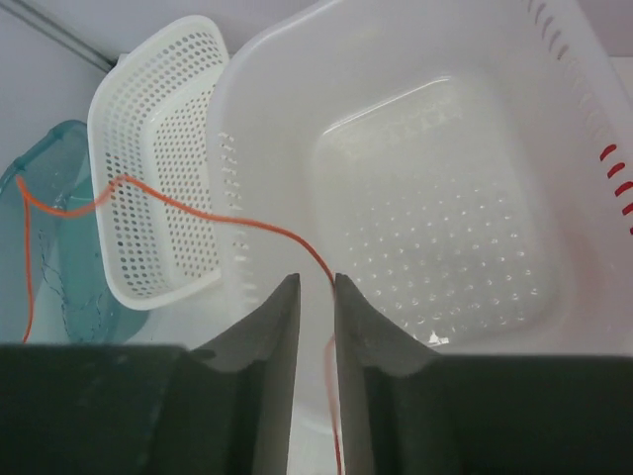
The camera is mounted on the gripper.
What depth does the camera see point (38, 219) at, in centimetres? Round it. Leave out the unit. 66
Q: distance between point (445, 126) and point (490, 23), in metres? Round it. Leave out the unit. 0.11
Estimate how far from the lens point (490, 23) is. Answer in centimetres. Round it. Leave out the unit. 32
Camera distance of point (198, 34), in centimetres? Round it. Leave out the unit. 51
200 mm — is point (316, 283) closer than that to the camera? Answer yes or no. No.
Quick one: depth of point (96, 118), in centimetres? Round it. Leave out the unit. 54
